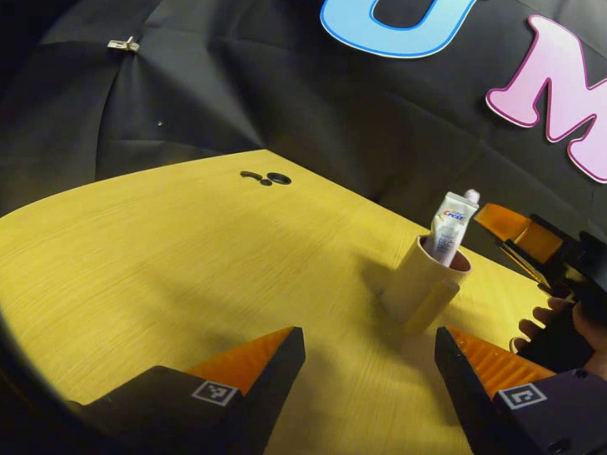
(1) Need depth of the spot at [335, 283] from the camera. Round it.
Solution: 0.31 m.
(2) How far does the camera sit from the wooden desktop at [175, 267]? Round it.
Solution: 0.25 m.
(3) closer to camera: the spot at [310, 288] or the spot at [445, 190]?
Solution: The spot at [310, 288].
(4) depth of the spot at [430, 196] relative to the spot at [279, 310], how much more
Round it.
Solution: 0.28 m.
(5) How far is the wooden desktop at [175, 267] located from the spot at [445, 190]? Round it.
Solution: 0.52 m.
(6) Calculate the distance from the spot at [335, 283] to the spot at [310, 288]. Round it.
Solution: 0.04 m.
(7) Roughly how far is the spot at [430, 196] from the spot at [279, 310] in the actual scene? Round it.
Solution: 0.44 m.
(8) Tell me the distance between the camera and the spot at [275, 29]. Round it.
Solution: 0.45 m.
